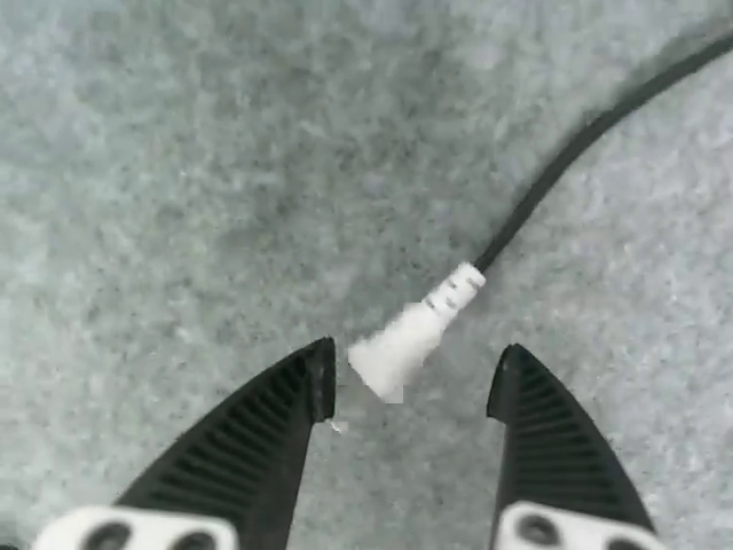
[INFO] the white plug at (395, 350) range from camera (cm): 13.8
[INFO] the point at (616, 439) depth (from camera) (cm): 14.6
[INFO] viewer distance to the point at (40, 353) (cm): 15.2
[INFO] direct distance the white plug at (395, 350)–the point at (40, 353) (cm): 10.4
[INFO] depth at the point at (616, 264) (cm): 13.3
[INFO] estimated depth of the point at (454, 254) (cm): 13.5
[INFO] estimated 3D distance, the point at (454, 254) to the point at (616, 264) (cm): 4.1
